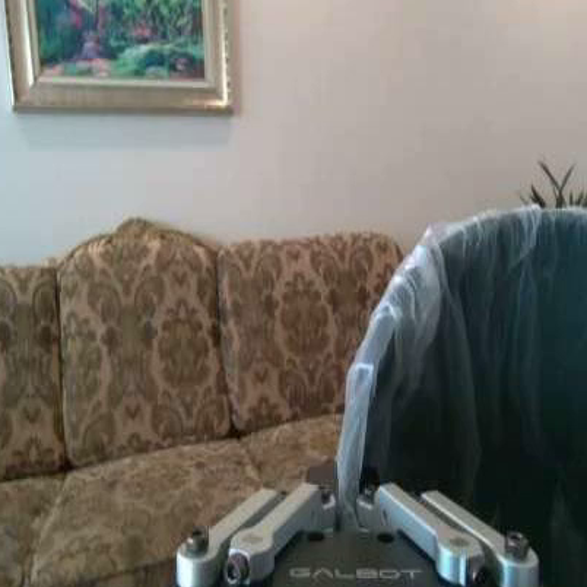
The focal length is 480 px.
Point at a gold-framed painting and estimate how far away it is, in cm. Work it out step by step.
Position in the image: (117, 32)
Endpoints: (9, 39), (228, 39)
Size in pixels = 228 - 9 = 219 px
Physical size ≈ 77.2 cm
Depth = focal length * physical size / size in pixels = 480 * 77.2 / 219 = 169.2 cm
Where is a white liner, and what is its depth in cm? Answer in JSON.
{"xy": [386, 348], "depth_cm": 19.5}
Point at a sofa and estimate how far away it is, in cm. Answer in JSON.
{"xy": [92, 403], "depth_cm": 152.3}
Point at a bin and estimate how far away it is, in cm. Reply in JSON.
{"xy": [573, 434], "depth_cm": 23.4}
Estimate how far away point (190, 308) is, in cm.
165.3
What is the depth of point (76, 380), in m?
1.52
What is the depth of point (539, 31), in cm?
242.6
